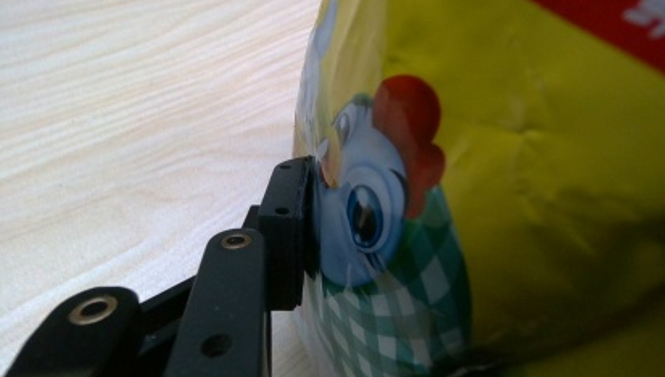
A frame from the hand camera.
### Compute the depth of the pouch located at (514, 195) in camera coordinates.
0.048 m

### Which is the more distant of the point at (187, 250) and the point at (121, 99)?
the point at (121, 99)

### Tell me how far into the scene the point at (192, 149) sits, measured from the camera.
0.167 m

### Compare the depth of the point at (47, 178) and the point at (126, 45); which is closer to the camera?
the point at (47, 178)

